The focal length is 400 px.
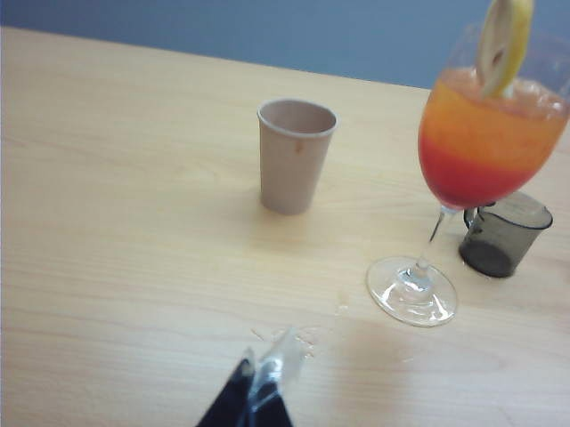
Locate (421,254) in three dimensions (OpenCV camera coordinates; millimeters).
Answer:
(118, 37, 369)

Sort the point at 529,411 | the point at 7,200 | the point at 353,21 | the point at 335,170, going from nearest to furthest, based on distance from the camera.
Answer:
the point at 529,411 < the point at 7,200 < the point at 335,170 < the point at 353,21

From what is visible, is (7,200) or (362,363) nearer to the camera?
(362,363)

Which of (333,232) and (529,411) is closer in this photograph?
(529,411)

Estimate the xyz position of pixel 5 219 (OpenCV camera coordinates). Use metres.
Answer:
(-0.239, 0.004, 0.338)

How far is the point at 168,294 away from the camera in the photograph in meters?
0.296

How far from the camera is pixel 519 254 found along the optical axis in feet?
1.134

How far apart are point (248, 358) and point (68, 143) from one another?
1.081 feet

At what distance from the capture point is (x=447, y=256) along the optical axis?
372mm

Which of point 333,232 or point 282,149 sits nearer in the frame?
point 282,149

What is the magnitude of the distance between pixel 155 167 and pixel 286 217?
6.05 inches

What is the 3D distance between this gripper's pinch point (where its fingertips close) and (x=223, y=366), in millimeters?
175

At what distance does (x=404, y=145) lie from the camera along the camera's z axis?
546mm

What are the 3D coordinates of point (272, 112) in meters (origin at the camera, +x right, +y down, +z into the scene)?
(-0.019, -0.095, 0.377)

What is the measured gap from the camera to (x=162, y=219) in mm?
363

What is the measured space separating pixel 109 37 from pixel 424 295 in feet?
2.274

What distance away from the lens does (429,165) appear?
9.69 inches

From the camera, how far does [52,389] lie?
23.2 cm

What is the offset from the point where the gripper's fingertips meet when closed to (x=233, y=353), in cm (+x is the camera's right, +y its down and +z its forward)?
(-2.9, 5.3, 17.0)

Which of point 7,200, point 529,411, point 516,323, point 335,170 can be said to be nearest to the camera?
point 529,411

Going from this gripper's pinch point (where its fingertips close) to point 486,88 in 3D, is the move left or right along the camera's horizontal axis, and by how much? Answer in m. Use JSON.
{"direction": "right", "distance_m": 0.108}

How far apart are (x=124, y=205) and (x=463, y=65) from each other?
0.299 metres

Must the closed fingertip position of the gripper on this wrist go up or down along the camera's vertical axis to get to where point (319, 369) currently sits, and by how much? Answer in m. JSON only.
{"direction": "down", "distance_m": 0.063}

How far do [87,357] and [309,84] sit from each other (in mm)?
552

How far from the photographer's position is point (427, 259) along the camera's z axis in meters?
0.364

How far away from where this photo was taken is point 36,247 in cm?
31.7

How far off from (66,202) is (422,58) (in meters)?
0.613
